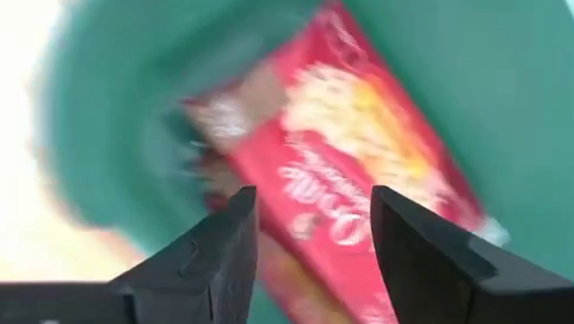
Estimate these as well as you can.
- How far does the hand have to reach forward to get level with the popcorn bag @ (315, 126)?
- Looks like 7.5 cm.
